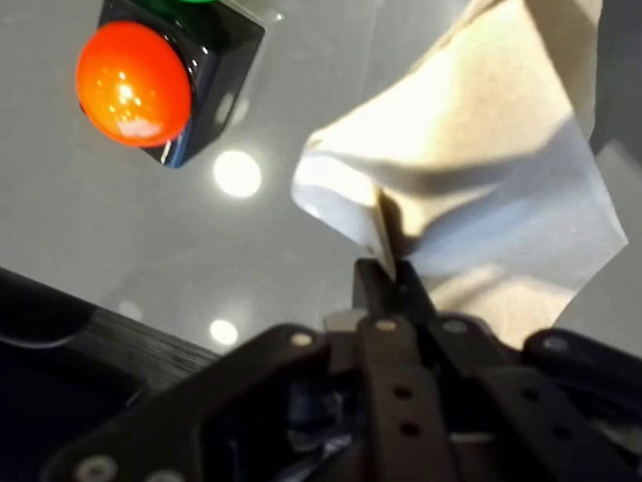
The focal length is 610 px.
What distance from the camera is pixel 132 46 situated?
395 mm

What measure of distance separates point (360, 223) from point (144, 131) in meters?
0.30

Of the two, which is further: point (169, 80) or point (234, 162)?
point (234, 162)

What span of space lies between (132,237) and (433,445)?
588 millimetres

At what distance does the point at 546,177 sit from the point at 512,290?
0.125ft

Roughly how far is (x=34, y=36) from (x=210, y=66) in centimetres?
24.1

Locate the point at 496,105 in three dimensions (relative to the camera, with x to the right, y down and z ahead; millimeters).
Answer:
(44, -34, 156)

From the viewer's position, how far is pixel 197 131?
1.492 feet

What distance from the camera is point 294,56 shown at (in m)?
0.47

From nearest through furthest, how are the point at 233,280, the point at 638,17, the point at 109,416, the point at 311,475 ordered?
the point at 311,475, the point at 638,17, the point at 233,280, the point at 109,416

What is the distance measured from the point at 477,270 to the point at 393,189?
0.04m

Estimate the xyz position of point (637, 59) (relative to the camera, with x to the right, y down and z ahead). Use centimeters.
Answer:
(19.5, -11.2, 39.0)

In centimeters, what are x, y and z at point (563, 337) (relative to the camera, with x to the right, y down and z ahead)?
(4.8, 1.9, 12.5)

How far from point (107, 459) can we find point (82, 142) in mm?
559

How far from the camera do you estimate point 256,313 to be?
62.6 centimetres

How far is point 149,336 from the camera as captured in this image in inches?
86.65

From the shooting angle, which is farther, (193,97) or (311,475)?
(193,97)

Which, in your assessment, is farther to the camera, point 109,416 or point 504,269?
point 109,416

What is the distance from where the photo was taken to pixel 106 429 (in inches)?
3.62

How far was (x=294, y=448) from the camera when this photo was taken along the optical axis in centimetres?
12.3

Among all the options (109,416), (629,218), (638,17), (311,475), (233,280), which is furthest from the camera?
(109,416)

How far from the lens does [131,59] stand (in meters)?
0.39

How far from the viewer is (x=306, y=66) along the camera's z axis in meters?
0.47
